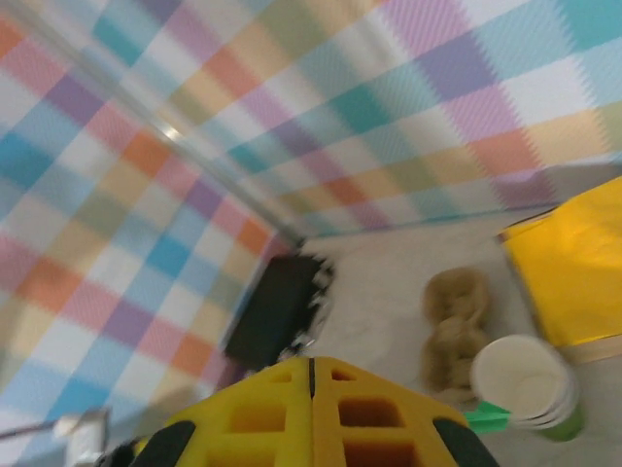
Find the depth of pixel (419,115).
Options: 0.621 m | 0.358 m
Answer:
0.621 m
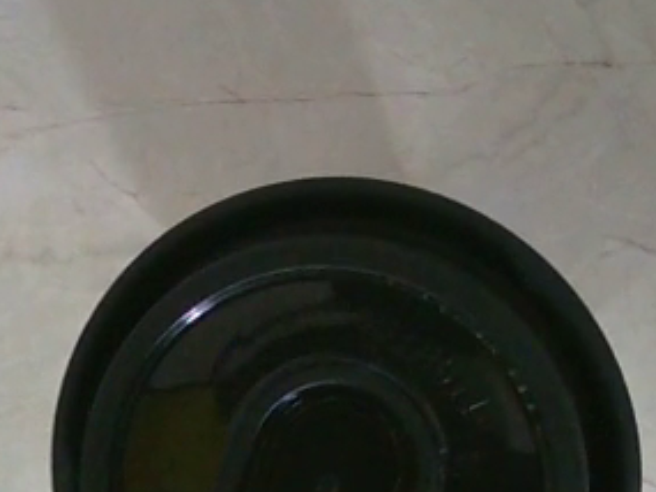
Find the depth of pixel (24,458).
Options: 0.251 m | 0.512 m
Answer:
0.251 m
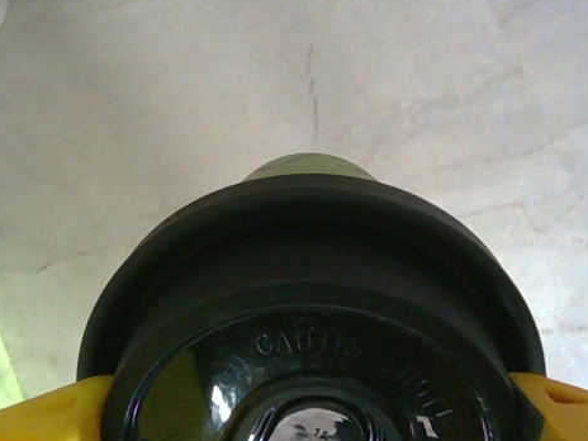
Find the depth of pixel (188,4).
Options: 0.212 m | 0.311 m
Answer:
0.212 m
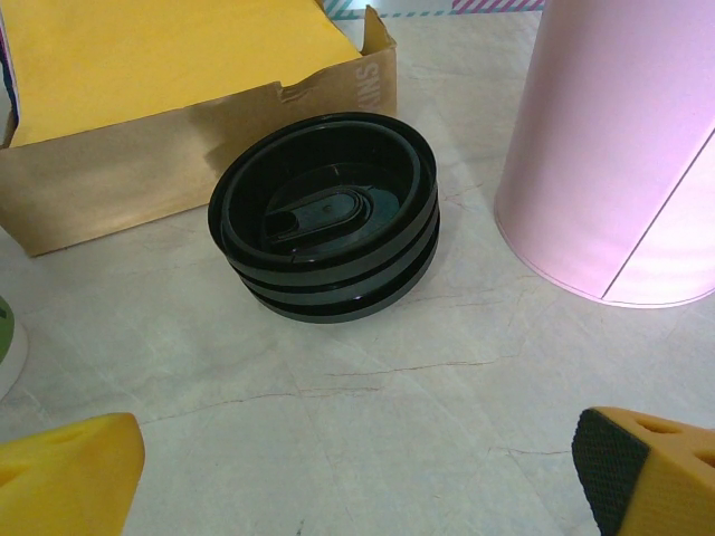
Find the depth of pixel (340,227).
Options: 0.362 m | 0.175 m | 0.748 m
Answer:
0.175 m
